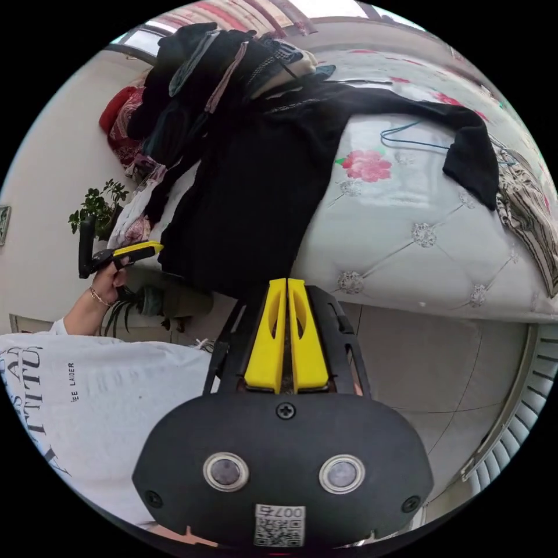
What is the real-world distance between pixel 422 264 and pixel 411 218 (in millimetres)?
66

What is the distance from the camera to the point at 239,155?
1.033 ft

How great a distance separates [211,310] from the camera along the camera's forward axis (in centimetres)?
140.1

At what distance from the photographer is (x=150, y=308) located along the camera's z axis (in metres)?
1.177

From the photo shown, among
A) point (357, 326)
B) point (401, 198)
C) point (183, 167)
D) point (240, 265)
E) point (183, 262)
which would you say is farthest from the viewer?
point (357, 326)

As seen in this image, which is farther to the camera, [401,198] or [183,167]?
[183,167]

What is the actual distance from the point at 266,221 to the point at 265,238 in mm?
31

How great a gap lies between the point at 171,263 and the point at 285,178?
0.382 meters

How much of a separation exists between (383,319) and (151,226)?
130.4cm

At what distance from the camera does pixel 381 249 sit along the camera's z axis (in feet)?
0.606

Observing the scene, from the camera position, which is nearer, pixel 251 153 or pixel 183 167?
pixel 251 153

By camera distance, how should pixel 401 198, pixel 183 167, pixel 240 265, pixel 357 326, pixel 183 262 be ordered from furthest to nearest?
1. pixel 357 326
2. pixel 183 167
3. pixel 183 262
4. pixel 240 265
5. pixel 401 198

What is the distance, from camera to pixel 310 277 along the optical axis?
0.785 ft

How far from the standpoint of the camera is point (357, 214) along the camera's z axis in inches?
8.02

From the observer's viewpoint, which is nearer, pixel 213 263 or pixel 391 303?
pixel 391 303

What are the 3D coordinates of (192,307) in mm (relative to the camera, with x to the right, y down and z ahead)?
(-701, 197, 1235)

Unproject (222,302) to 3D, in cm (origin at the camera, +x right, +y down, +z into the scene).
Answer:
(-46.6, 16.0, 135.7)

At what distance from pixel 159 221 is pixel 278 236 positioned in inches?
23.61

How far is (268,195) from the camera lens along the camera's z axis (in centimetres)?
26.9

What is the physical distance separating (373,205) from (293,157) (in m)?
0.177

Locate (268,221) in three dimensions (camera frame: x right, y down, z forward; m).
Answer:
(-0.013, -0.106, 0.264)

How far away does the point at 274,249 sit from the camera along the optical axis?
0.840 ft

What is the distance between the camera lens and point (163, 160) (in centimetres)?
60.7
